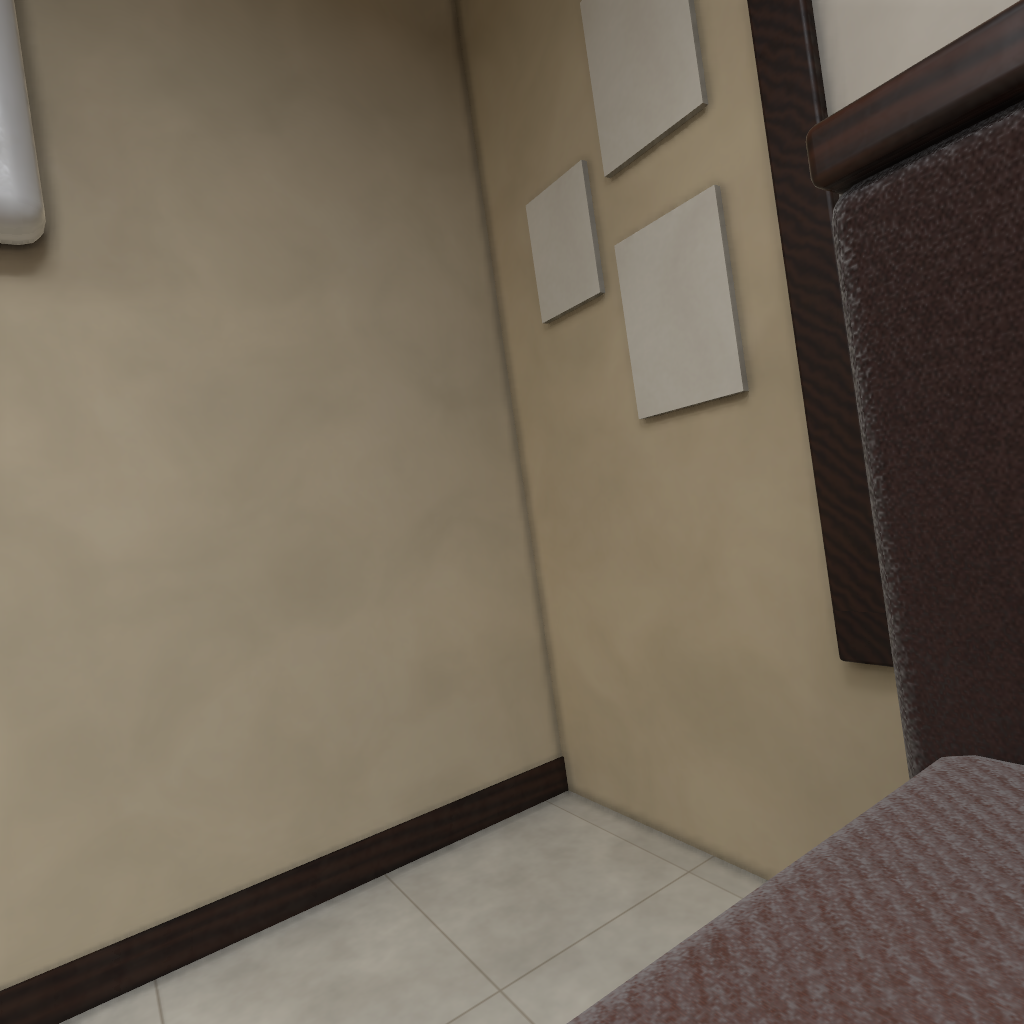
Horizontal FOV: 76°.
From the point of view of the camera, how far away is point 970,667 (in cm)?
94.8

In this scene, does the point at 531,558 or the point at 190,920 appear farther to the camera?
the point at 531,558

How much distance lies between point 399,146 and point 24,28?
3.248 feet

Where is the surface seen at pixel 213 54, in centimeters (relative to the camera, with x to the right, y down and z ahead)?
(-84.3, -129.3, 184.3)

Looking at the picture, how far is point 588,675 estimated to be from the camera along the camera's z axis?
2141 millimetres

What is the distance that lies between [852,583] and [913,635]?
0.33 metres

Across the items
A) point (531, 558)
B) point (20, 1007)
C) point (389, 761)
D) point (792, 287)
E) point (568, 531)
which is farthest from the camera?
point (531, 558)

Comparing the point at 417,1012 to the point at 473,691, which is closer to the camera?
the point at 417,1012

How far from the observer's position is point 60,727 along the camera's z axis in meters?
1.54

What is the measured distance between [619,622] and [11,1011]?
1.72 metres

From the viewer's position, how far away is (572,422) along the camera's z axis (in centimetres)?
205.4

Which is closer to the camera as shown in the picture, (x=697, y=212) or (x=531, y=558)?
(x=697, y=212)

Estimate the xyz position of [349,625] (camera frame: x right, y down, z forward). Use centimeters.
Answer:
(-48.2, 33.7, 193.5)

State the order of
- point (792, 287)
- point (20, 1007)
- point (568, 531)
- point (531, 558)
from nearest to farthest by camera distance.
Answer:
point (792, 287), point (20, 1007), point (568, 531), point (531, 558)

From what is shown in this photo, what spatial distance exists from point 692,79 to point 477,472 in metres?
1.24

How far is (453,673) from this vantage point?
2.11m

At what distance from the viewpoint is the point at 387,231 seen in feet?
6.89

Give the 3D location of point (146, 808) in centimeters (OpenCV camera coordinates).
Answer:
(-90.7, 73.6, 161.9)

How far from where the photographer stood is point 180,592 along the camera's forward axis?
169.6 centimetres

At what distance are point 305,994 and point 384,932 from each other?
23.3 centimetres

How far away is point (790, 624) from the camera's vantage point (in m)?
1.50

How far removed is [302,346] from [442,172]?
832 mm

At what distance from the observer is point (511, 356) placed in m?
2.28
